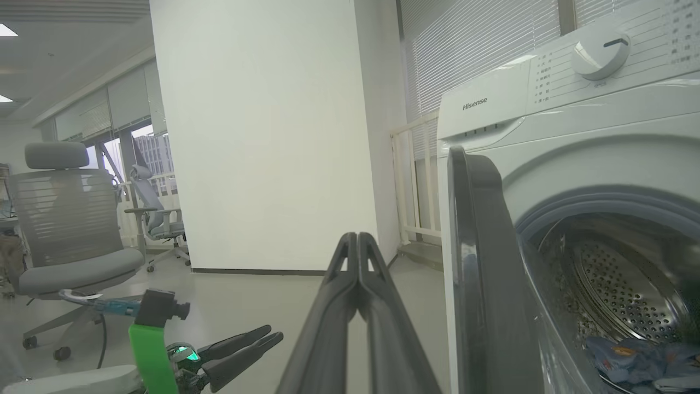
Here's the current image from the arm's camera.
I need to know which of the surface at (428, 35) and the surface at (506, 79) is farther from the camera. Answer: The surface at (428, 35).
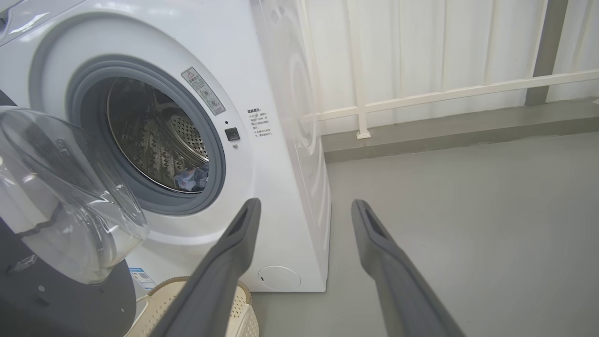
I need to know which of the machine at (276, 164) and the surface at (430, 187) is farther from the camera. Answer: The surface at (430, 187).
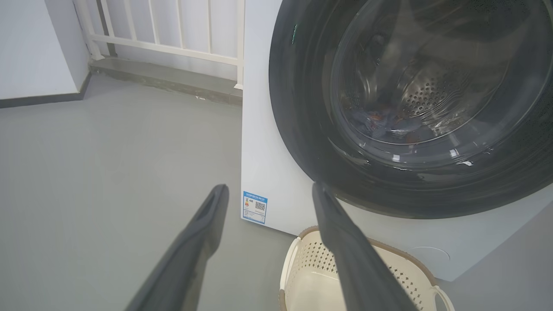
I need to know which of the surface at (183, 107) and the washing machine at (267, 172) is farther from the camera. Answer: The surface at (183, 107).
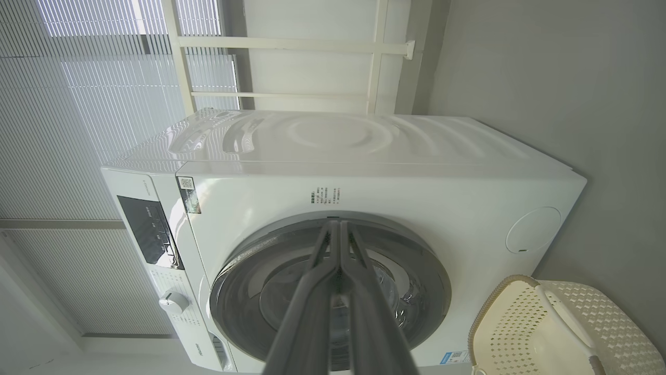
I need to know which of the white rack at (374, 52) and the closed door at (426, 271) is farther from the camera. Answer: The white rack.
